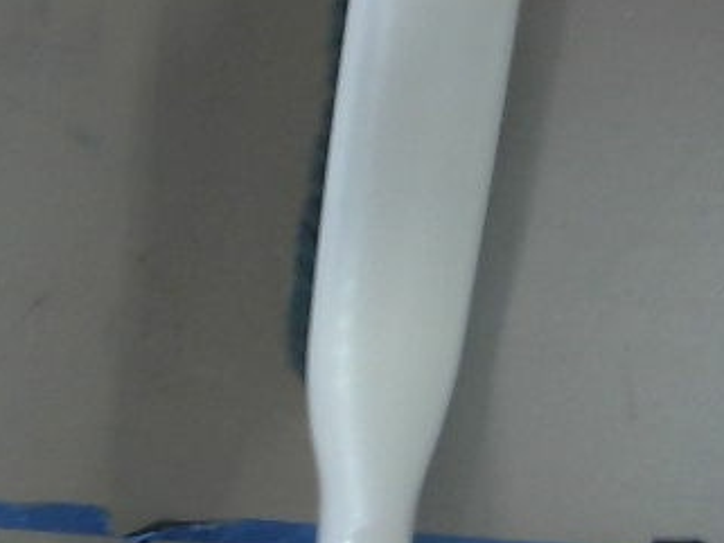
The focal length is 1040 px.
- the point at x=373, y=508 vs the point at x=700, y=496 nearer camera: The point at x=373, y=508
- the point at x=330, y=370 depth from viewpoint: 26 cm
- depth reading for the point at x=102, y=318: 29 cm
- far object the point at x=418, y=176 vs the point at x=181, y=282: The point at x=181, y=282
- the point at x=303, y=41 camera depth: 28 cm
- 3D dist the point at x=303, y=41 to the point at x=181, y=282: 8 cm
